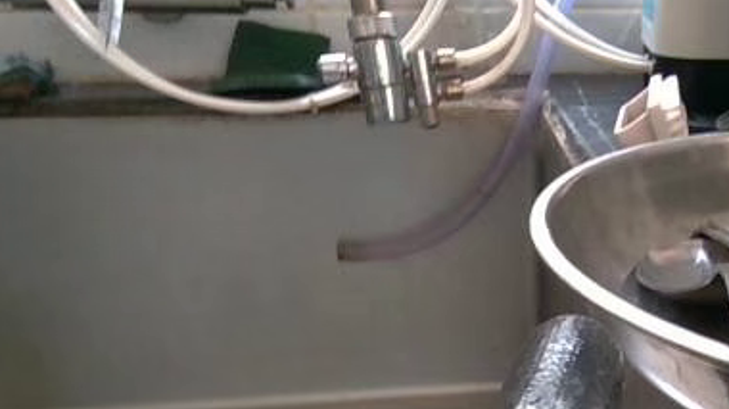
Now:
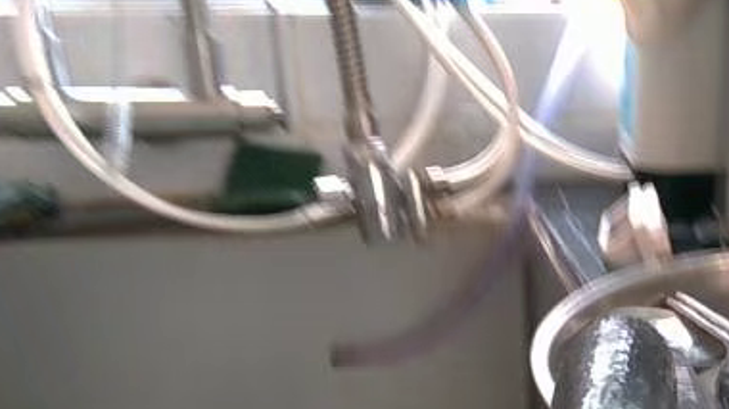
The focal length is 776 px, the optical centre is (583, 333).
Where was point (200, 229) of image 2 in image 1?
[201, 109]
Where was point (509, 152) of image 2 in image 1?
[523, 35]
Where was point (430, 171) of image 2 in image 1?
[440, 52]
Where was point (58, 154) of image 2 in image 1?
[52, 26]
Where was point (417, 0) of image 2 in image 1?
out of view
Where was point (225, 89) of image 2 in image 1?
out of view
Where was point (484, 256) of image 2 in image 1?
[496, 150]
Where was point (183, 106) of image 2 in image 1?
out of view
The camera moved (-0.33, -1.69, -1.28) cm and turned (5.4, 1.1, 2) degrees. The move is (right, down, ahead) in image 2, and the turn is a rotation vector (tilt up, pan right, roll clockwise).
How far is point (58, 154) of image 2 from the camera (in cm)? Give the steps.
Same point in image 1: (52, 26)
Lens distortion: small
Corrected for the turn = (52, 26) rotated by (-5.4, -1.1, -2) degrees = (38, 123)
Disparity in y = 123 - 154 = -31 px
Pixels from centre = 123 - 333 = -210 px
Depth = (focal length × move down - pixels from centre × move ahead) / disparity = (776 × (-1.69) - (-210) × (-1.28)) / (-31) = (-1311.44 - 268.8) / (-31) = -1580.24 / (-31) = 51.0 cm
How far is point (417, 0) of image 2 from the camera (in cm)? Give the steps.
Same point in image 1: out of view, so can't triangulate
Depth ≈ 47.4 cm
